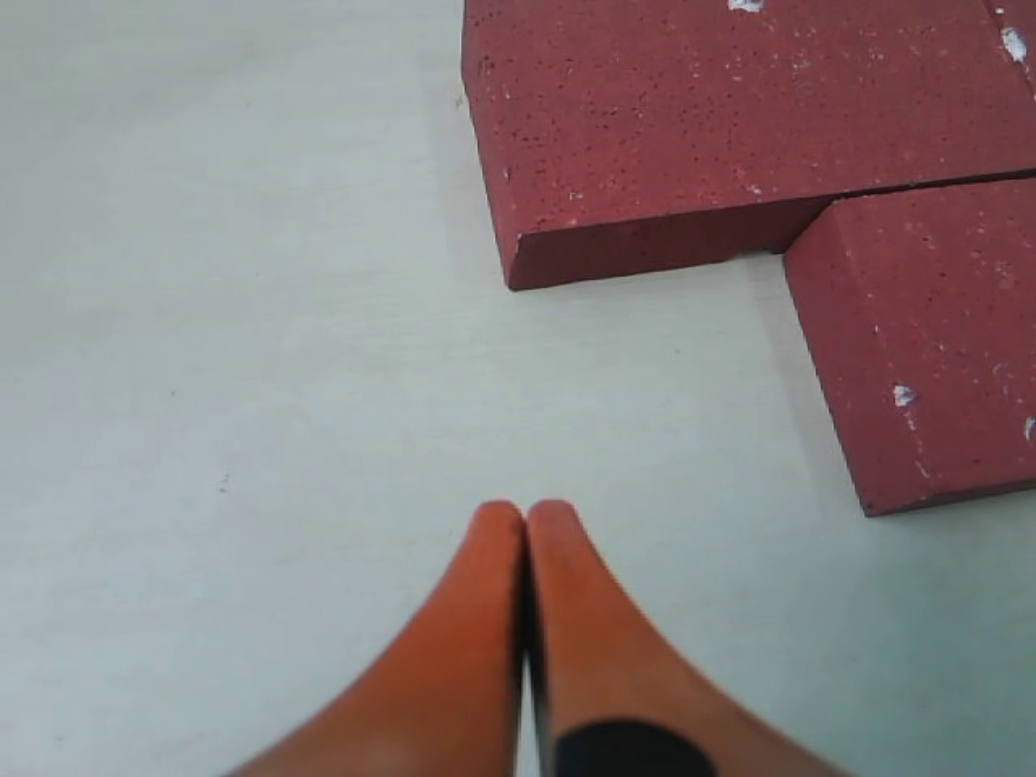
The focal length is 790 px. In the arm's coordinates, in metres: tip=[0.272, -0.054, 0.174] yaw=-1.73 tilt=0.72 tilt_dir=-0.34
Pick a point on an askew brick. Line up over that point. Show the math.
Askew brick: at (912, 284)
Going straight down, the gripper lands at: (439, 608)
Error right in the image ≈ 0.173 m
Error up in the image ≈ 0.118 m
Image right, in the arm's axes = (cos(yaw), sin(yaw)) = (cos(-1.73), sin(-1.73)) = (-0.159, -0.987)
Image up, in the arm's axes = (-sin(yaw), cos(yaw)) = (0.987, -0.159)
Move = error right × image right + error up × image up = 0.173 × (-0.159, -0.987) + 0.118 × (0.987, -0.159) = (0.089, -0.190) m
Target = tip + move = (0.272, -0.054) + (0.089, -0.190) = (0.361, -0.244) m
Length of the move = √(0.089² + (-0.190)²) = 0.210 m
Already lined up (within 0.02 m)? 0.210 ≥ 0.02, so no
